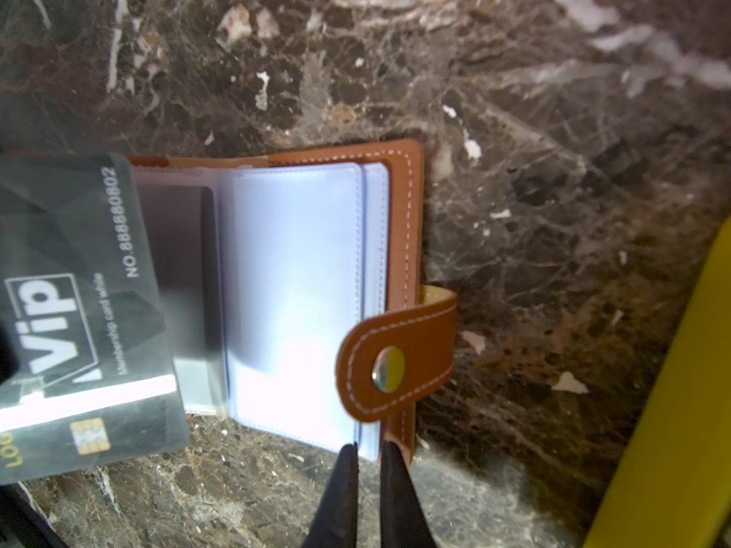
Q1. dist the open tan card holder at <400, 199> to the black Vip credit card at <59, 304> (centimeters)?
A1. 10.0 centimeters

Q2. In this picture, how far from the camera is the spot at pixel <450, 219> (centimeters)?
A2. 9.7 centimeters

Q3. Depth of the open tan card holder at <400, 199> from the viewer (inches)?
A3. 3.7 inches

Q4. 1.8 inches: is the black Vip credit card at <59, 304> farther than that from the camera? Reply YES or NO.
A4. YES

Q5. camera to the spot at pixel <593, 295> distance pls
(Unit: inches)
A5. 3.3 inches

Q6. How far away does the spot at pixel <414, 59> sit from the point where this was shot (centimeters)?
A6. 9.6 centimeters

